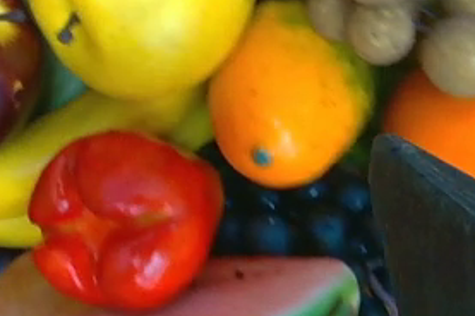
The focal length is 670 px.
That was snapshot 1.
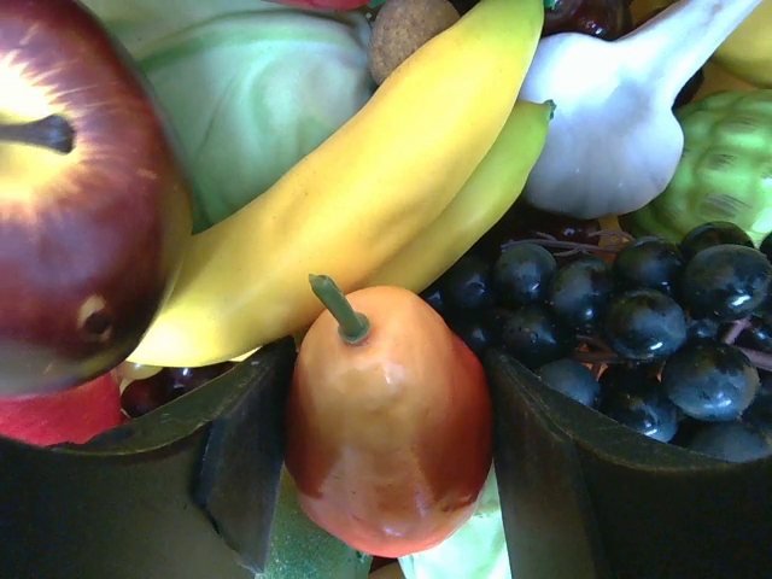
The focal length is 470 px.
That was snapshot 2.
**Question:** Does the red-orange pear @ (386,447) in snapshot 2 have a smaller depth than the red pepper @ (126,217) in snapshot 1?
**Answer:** yes

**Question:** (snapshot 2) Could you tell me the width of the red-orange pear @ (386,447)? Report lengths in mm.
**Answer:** 52 mm

